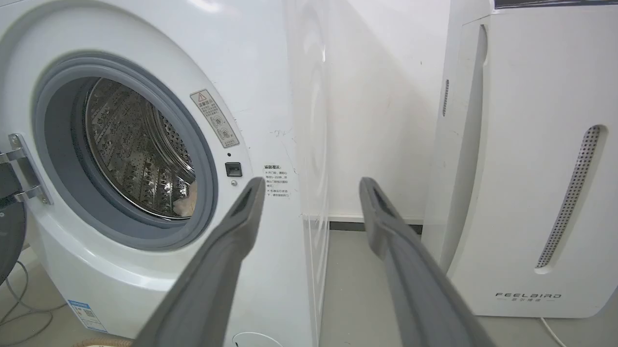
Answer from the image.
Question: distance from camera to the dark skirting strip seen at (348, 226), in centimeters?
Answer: 95.4 cm

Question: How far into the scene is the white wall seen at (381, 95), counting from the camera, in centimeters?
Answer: 73.7 cm

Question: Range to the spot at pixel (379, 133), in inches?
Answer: 30.9 in

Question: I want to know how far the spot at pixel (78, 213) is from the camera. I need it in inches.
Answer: 17.3 in

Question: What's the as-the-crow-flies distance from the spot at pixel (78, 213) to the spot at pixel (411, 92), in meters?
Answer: 0.863 m

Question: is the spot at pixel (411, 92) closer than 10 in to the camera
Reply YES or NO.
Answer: NO

